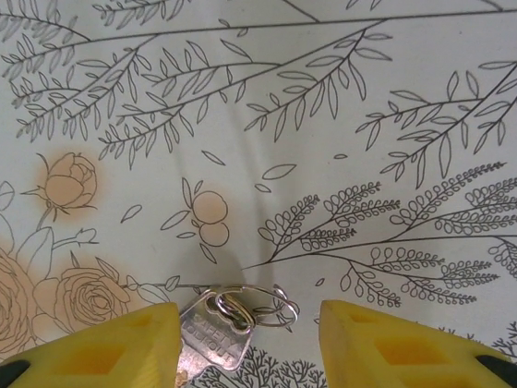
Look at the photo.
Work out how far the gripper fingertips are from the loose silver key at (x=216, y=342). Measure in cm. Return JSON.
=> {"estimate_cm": 2.3}
